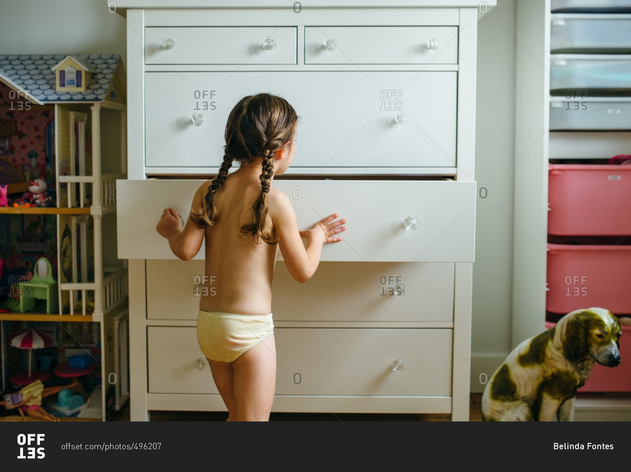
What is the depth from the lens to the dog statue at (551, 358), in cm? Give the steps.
Edges: (605, 308), (508, 421)
Physical size parallel to the image plane ≈ 36.4 cm
Apparent size = √((605 − 508)² + (421 − 308)²) = 149 px
Focal length ≈ 570 px
Depth = focal length × physical size / apparent size = 570 × 36.4 / 149 = 139.2 cm
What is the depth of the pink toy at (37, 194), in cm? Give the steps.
Edges: (38, 178), (38, 207)
Physical size parallel to the image plane ≈ 9.5 cm
Apparent size = 207 − 178 = 29 px
Depth = focal length × physical size / apparent size = 570 × 9.5 / 29 = 186.7 cm
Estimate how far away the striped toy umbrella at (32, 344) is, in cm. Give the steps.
Edges: (51, 339), (28, 375)
Physical size parallel to the image plane ≈ 14.7 cm
Apparent size = √((51 − 28)² + (375 − 339)²) = 43 px
Depth = focal length × physical size / apparent size = 570 × 14.7 / 43 = 194.9 cm
